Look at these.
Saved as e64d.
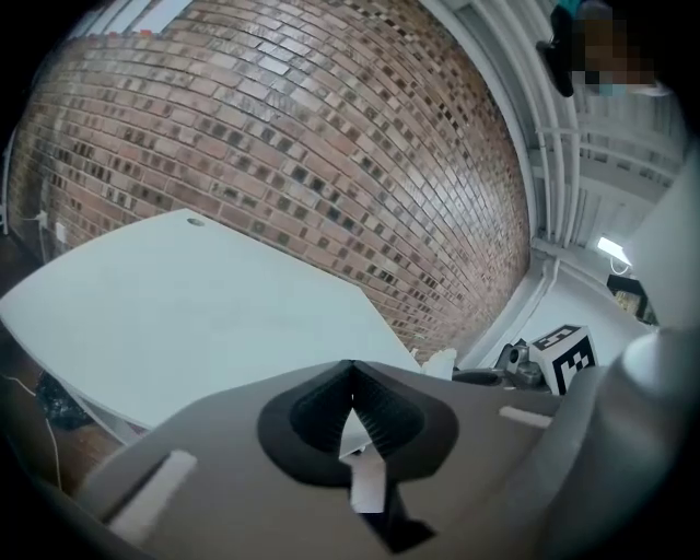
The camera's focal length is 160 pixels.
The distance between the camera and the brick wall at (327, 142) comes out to 0.493 meters.
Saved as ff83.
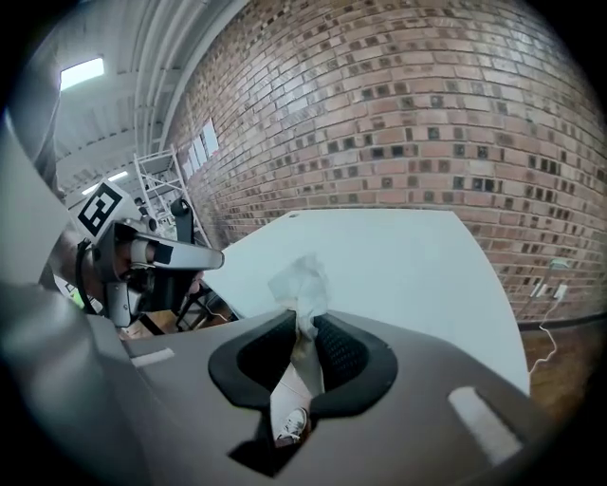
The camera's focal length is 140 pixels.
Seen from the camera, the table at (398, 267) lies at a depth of 0.265 meters.
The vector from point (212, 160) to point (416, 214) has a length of 1.564 meters.
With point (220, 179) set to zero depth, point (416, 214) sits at -0.702 meters.
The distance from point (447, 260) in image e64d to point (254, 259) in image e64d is 1.107 meters.
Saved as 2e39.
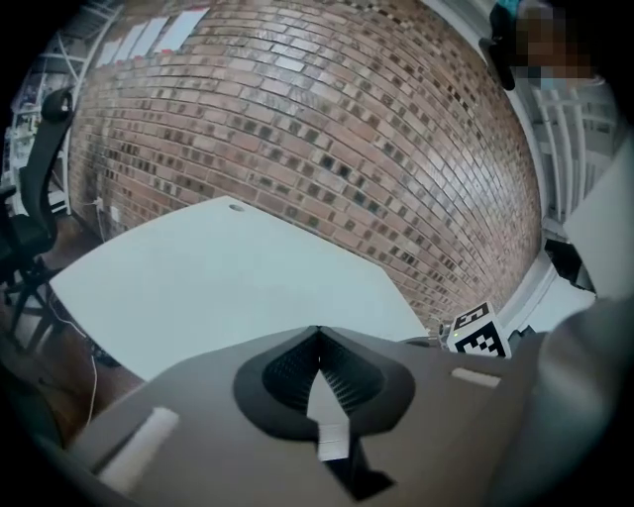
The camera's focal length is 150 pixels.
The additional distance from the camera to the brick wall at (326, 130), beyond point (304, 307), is 0.198 meters.
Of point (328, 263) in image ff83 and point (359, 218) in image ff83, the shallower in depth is point (328, 263) in image ff83.
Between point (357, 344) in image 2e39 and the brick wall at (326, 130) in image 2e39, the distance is 0.643 meters.
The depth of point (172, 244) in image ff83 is 0.114 meters.
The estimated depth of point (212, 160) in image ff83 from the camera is 1.098 meters.
